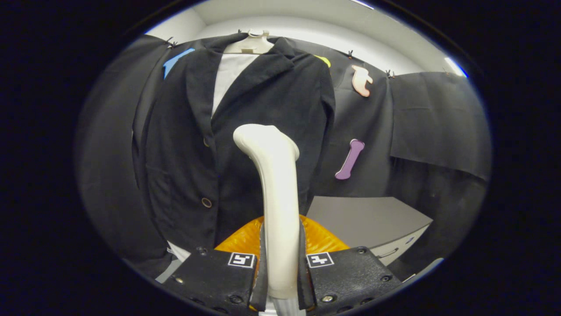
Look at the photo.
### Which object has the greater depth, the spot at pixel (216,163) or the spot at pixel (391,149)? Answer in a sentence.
It would be the spot at pixel (391,149).

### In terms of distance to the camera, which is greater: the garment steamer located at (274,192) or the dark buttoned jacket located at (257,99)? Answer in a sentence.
I think the dark buttoned jacket.

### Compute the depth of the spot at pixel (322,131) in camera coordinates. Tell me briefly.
Somewhere near 252 mm.

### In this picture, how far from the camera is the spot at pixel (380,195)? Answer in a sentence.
It's about 847 mm away.

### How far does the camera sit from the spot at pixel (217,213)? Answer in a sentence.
The camera is 222 mm from the spot at pixel (217,213).

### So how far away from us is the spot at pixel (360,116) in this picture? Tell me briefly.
Depth: 741 mm.

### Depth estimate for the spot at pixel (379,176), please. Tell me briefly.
Estimated at 834 mm.

